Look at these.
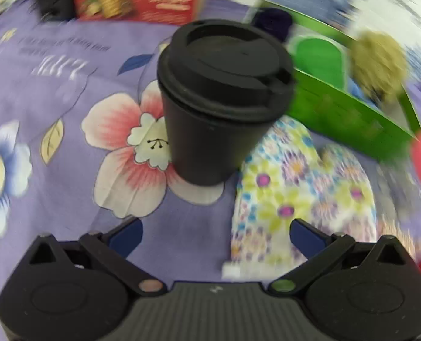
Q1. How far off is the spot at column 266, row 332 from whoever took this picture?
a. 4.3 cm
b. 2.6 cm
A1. a.

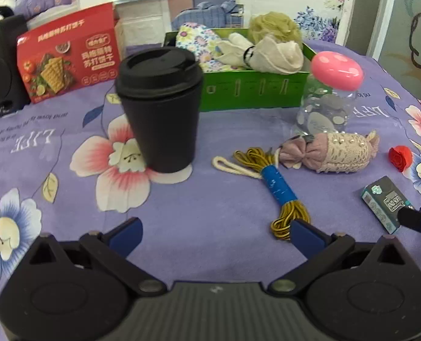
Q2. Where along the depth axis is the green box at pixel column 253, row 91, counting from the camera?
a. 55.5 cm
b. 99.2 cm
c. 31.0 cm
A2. c.

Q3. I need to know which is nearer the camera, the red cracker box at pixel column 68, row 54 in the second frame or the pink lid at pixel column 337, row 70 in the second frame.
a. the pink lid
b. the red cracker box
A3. a.

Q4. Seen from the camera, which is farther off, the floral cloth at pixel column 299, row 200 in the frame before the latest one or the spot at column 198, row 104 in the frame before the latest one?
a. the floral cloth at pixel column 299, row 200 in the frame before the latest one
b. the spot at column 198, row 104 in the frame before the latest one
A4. a.

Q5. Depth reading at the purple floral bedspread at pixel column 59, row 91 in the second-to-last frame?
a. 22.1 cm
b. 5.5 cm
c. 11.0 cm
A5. a.

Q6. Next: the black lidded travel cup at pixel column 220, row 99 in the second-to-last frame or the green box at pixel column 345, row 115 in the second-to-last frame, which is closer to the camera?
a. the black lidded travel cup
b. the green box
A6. a.

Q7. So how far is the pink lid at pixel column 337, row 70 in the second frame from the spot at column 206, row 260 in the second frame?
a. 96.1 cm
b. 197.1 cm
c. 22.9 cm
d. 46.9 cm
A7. c.

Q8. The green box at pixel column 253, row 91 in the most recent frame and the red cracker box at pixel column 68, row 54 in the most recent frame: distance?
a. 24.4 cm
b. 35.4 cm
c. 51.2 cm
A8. b.

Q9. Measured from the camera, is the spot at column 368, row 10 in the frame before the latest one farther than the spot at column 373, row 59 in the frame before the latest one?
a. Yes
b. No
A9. a.

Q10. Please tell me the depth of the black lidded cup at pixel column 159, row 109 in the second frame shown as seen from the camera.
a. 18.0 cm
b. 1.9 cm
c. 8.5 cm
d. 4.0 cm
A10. a.

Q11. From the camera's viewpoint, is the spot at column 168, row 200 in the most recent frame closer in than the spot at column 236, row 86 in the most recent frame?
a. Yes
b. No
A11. a.

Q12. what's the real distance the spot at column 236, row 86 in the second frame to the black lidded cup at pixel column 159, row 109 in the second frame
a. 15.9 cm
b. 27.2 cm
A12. a.

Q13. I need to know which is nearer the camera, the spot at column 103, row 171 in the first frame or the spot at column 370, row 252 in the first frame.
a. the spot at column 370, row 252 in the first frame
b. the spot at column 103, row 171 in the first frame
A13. a.

